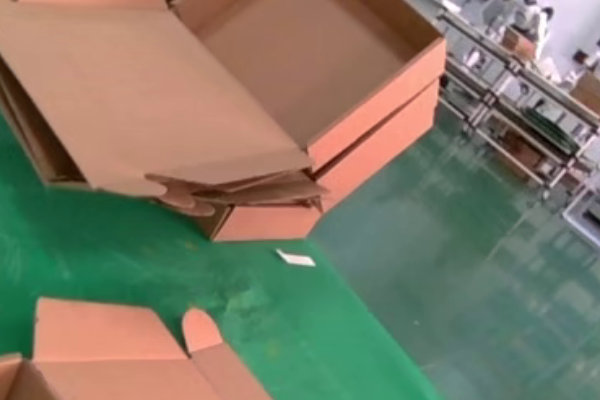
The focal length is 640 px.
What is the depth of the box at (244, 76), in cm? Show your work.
True size ≈ 41.4 cm
Opposite edges: (2, 109), (444, 50)
Apparent size = √((444 - 2)² + (109 - 50)²) = 446 px
Distance from the camera = focal length × true size / apparent size = 640 × 41.4 / 446 = 59.4 cm
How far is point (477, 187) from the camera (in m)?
4.62
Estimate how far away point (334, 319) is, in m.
0.71
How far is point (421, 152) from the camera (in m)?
4.61
